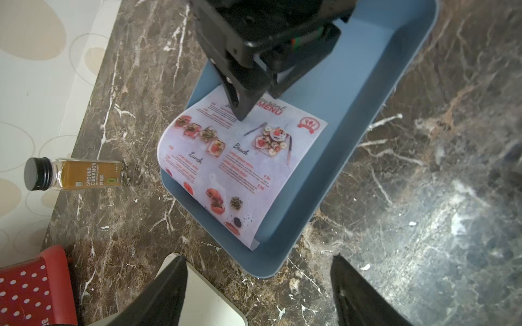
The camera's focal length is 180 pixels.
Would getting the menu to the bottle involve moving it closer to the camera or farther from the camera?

farther

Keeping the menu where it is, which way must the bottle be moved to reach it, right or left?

right

